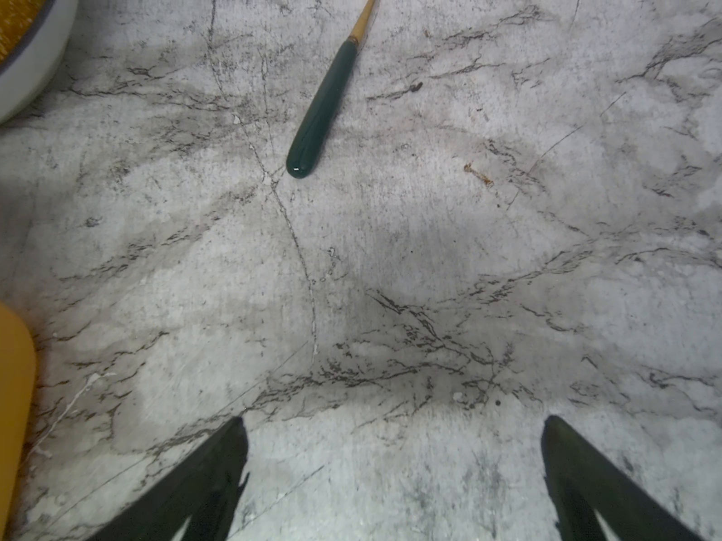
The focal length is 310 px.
Should the TCP slide left or right to align with the dark green handle at pixel <304, 152>?
Answer: left
In the gripper frame, where vertically is the dark green handle at pixel <304, 152> compared with the gripper's line of pointing?
Answer: up 64 mm
How far ahead of your fingertips is the dark green handle at pixel <304, 152>, counting only the way the gripper faces?
Answer: 112 mm
